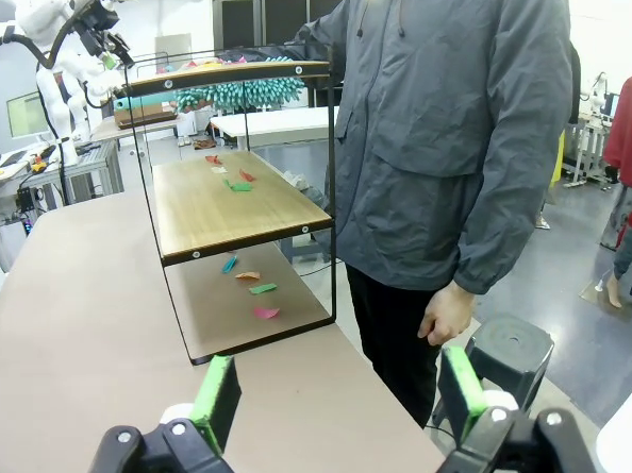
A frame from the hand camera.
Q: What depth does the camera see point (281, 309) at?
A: I'd estimate 56.2 centimeters.
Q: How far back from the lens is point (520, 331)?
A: It's 110.1 centimeters away.
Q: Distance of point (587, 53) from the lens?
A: Roughly 394.2 centimeters.
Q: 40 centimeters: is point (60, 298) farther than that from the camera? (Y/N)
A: Y.
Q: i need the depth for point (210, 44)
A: 575.9 centimeters or so.
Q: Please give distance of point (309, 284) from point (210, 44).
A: It's about 532.7 centimeters.
